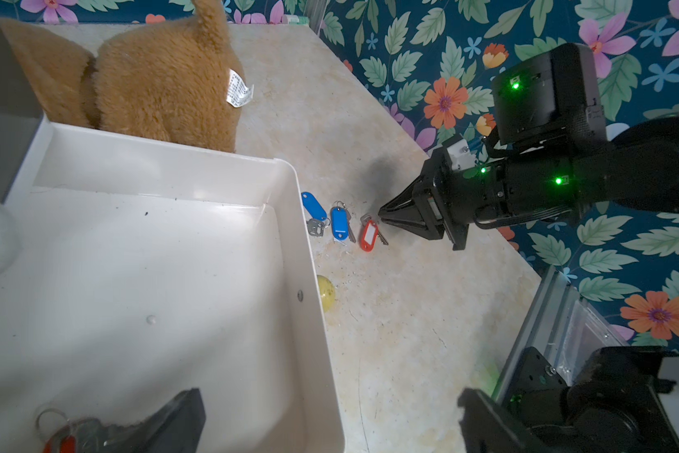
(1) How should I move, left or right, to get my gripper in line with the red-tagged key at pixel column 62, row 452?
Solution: Left.
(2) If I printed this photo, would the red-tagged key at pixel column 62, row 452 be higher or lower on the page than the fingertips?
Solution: Lower.
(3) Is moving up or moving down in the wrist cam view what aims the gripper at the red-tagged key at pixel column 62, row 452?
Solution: Down.
